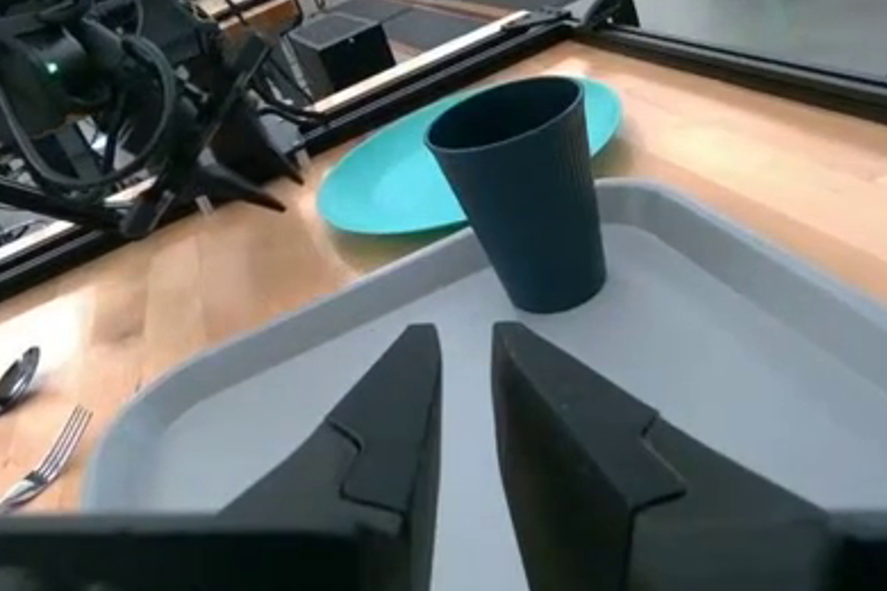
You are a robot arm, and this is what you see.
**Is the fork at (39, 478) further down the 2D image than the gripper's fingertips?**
yes

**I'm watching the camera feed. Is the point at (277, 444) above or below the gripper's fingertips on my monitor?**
below

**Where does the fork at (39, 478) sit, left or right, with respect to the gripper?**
left

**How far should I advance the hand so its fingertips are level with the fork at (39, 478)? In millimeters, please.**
257

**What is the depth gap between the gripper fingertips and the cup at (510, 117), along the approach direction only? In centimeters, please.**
29.8

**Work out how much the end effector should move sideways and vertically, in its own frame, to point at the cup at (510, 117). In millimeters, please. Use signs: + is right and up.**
46, -30

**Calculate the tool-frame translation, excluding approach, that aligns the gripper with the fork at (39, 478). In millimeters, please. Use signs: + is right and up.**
-224, -234

